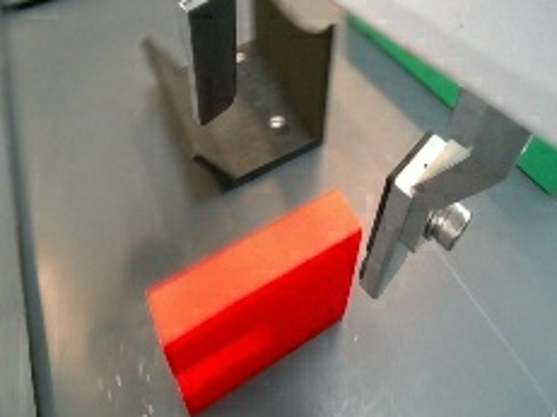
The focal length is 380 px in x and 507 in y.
### how long is the red block
9.8 cm

### To pick up the red block, how wide is it across?
6.5 cm

### please estimate depth for the red block
16.5 cm

